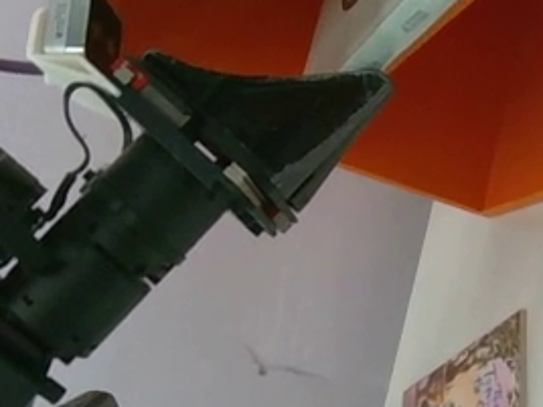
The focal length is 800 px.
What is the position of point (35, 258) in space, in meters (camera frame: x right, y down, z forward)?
(-0.108, 0.026, 0.381)

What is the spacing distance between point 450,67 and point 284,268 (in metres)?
0.29

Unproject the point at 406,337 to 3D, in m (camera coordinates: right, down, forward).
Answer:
(0.134, 0.133, 0.773)

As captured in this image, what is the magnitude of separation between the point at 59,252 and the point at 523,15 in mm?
492

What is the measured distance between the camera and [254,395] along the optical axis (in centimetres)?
82.9

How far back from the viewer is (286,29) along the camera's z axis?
648 mm

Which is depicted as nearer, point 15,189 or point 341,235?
point 15,189

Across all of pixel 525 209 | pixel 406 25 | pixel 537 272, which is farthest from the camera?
pixel 525 209

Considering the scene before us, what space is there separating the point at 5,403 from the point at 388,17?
250mm

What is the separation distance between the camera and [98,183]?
1.304 feet

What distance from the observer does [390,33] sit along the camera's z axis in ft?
1.23

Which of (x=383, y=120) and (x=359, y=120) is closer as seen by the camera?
(x=359, y=120)

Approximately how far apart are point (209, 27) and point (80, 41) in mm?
233

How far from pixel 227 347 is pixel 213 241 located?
111mm

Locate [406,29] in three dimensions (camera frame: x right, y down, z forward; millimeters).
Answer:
(62, -79, 368)

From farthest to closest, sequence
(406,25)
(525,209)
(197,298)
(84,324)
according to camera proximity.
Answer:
1. (197,298)
2. (525,209)
3. (84,324)
4. (406,25)

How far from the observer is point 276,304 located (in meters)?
0.85

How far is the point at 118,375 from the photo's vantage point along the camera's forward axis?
2.645 ft

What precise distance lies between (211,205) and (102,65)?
89mm

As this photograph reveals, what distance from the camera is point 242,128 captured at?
394mm

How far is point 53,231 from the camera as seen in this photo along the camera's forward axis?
15.37 inches

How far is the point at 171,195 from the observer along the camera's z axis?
38.8cm

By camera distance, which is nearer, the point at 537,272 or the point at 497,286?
the point at 537,272
